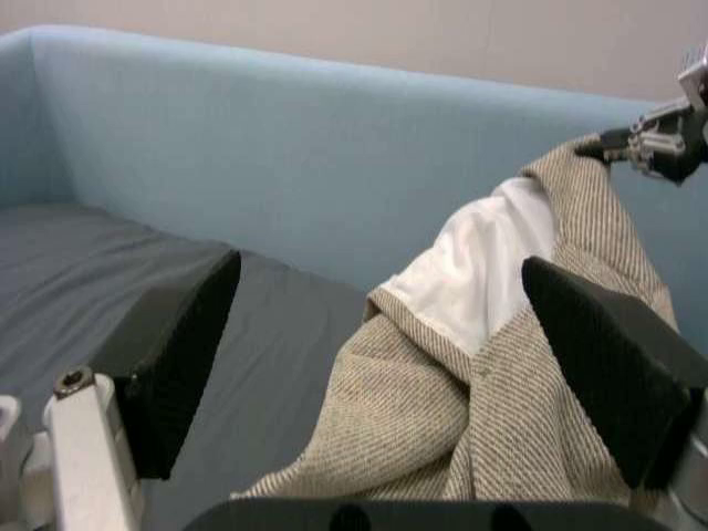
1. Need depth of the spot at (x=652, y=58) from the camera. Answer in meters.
0.729 m.
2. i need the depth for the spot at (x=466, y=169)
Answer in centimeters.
74.0 cm.
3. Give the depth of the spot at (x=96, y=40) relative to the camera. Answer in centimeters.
93.9 cm.
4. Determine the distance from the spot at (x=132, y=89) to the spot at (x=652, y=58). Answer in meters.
1.193 m.
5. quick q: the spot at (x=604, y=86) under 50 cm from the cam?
No.
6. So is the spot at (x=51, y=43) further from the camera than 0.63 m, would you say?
Yes.
